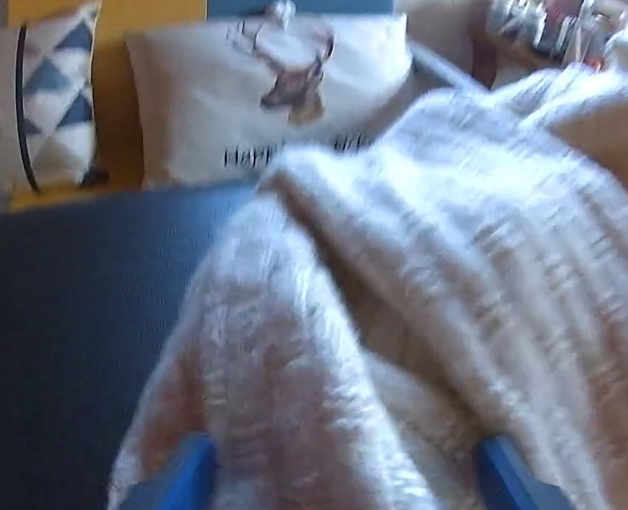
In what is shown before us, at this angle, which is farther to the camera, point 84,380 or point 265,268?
point 84,380

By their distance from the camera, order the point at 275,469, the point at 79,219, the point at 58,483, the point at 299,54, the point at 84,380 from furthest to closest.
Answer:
the point at 299,54
the point at 79,219
the point at 84,380
the point at 58,483
the point at 275,469

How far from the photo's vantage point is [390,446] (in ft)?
0.285

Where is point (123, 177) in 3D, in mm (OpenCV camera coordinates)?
(-325, -140, 719)

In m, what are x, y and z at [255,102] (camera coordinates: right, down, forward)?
(-0.093, -0.242, 0.681)

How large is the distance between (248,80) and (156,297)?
51.3 centimetres

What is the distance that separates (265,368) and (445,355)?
4.4cm

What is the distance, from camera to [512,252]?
12.0 centimetres

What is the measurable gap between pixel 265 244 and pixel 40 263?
224mm

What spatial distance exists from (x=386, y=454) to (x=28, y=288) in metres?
0.265

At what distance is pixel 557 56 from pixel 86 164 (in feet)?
3.628

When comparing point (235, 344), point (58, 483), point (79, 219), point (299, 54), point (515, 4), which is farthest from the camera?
point (515, 4)

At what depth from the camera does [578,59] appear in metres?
0.939

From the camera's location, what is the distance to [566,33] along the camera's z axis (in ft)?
3.152

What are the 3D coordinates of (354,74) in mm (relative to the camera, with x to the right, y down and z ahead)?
(65, -311, 728)

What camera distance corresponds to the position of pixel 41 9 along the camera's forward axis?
0.618 meters

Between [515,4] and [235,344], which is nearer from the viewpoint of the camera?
[235,344]

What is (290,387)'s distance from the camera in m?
0.101

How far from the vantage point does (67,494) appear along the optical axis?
161 mm

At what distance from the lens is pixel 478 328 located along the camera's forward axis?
0.106 meters

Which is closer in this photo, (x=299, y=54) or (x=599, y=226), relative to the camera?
(x=599, y=226)

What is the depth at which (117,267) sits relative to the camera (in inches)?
10.83

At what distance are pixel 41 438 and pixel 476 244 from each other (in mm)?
211
